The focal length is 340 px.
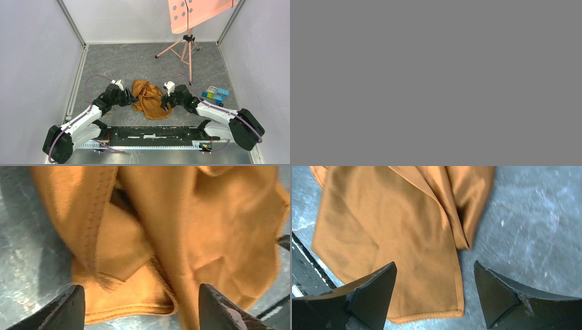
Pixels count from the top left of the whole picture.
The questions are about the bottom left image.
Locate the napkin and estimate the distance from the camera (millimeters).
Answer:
[175, 180], 170 millimeters

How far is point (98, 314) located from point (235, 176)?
5.30 inches

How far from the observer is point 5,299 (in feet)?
0.582

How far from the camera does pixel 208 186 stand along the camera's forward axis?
209mm

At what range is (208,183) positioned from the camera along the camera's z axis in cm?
20.8

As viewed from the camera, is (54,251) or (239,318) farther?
(54,251)

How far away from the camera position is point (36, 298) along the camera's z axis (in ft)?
0.621

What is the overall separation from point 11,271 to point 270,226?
0.833 feet

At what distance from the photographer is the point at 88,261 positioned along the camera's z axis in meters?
0.154

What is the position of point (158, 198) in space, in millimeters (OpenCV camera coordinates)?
(7, -26, 174)

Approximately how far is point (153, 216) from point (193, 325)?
0.086m

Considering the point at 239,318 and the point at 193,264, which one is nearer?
the point at 239,318

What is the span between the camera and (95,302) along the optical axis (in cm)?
18.7

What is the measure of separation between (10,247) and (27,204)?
2.4 cm

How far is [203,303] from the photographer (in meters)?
0.132

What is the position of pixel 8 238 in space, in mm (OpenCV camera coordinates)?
(-70, -5, 171)

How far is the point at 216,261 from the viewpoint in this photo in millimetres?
259

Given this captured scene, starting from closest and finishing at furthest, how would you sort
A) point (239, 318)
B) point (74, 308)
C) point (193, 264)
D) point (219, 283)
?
point (239, 318) < point (74, 308) < point (193, 264) < point (219, 283)
